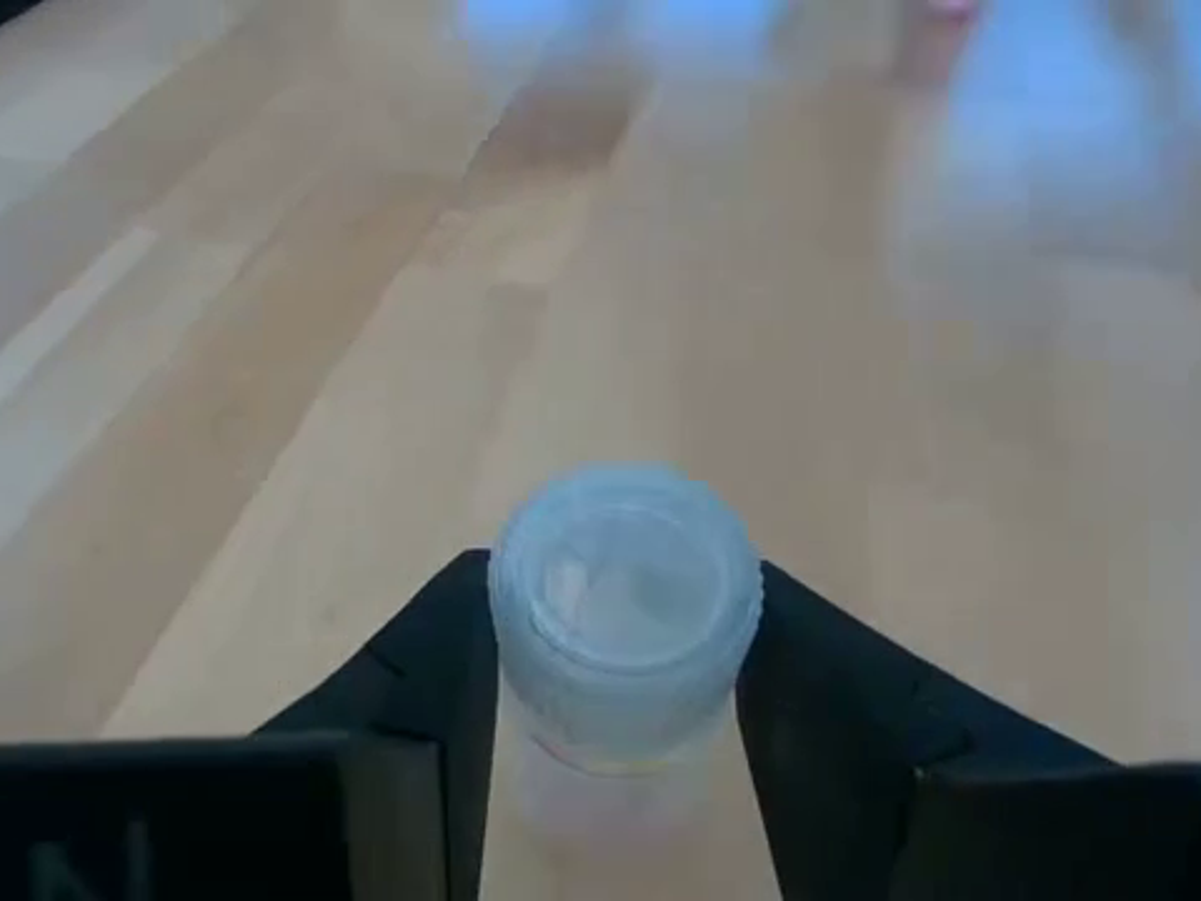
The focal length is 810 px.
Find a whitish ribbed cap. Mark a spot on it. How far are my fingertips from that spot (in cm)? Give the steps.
Where the fingertips would meet: pixel (630, 600), depth ~ 11.0 cm
Whitish ribbed cap: pixel (621, 614), depth ~ 9.1 cm
Ahead = object depth - fingertip depth = 9.1 - 11.0 = -1.9 cm
Right of the fingertips ~ -0.3 cm
Down from the fingertips ~ -0.2 cm
Distance = sqrt(ahead**2 + right**2 + down**2) = sqrt((-1.9)**2 + (-0.3)**2 + (-0.2)**2) = 1.9 cm
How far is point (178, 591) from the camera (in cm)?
17.6
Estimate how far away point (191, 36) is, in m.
0.35
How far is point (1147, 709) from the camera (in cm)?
15.7
